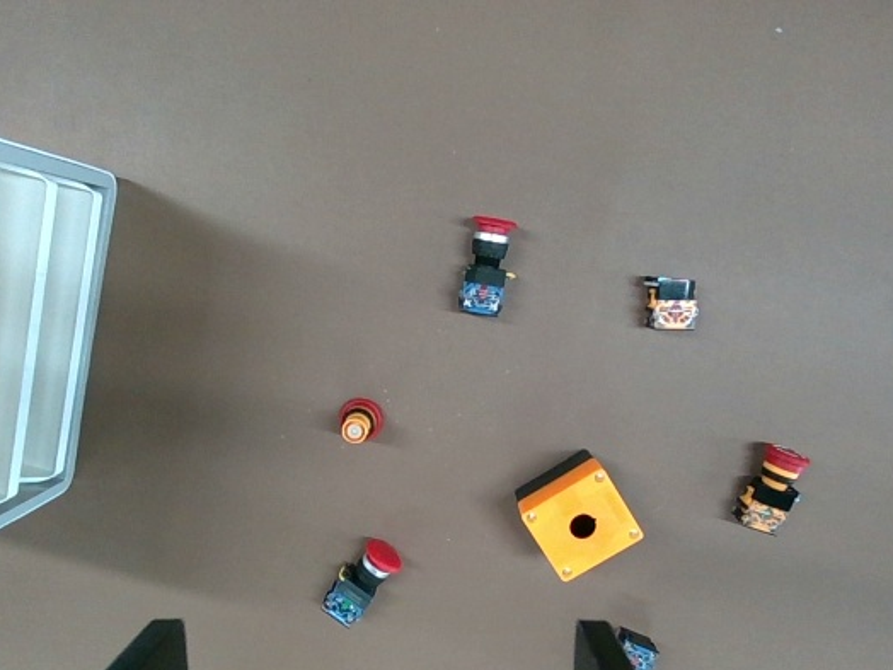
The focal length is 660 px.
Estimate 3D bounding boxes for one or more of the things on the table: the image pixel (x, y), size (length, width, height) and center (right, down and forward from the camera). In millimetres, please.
yellow block: [575, 512]; [82, 77, 64]; [109, 149, 560] mm
small toy figure: [362, 420]; [35, 29, 45]; [-74, 72, 562] mm
small toy figure: [764, 505]; [76, 39, 29]; [286, 134, 576] mm
small toy figure: [357, 583]; [80, 38, 31]; [-77, 221, 583] mm

